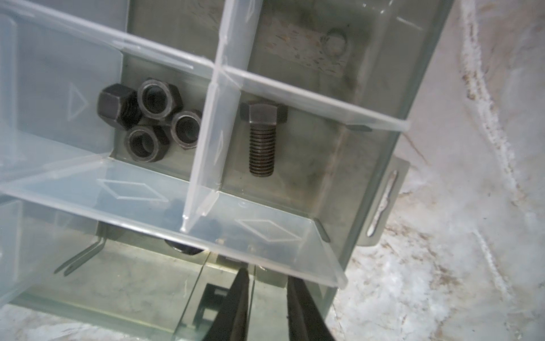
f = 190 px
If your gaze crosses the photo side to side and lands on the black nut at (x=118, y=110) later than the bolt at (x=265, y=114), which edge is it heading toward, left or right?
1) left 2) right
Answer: 1)
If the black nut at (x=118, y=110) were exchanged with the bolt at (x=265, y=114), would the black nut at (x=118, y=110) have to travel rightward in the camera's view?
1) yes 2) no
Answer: 1)
